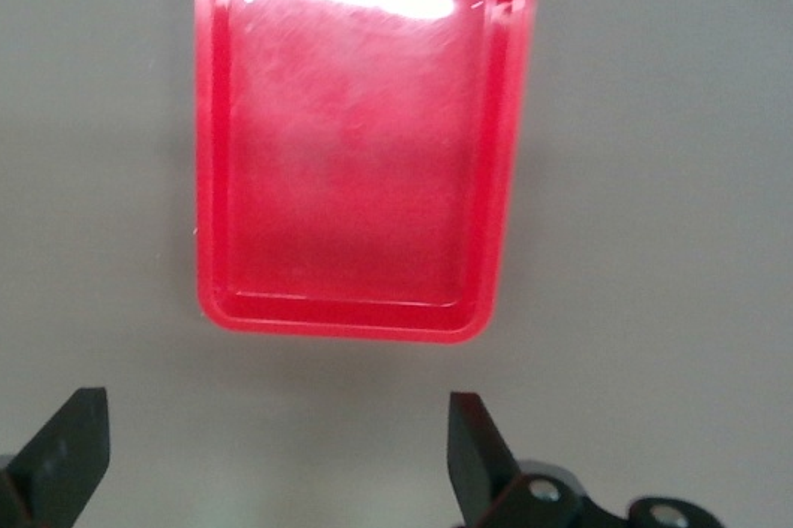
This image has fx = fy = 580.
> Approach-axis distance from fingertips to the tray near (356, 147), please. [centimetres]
35.6
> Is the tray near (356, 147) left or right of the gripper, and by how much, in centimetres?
right by 4.4
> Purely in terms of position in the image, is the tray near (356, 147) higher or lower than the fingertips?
higher
